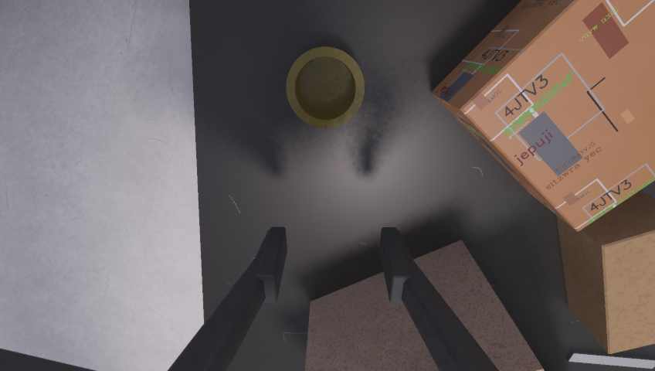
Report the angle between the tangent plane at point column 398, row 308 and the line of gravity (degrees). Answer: around 0°
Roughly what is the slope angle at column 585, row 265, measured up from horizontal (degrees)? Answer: around 90°
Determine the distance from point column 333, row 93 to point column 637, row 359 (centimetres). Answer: around 31.7cm
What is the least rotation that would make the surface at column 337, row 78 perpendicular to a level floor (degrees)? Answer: around 90°
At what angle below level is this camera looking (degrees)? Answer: around 64°
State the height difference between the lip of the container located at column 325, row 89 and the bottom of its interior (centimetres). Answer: around 1.3cm
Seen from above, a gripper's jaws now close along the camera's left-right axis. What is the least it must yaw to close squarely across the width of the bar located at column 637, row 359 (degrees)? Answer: around 85°
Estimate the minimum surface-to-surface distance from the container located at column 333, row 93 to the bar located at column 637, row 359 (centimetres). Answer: around 26.1cm
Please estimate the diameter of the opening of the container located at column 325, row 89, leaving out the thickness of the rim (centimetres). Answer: around 2.8cm
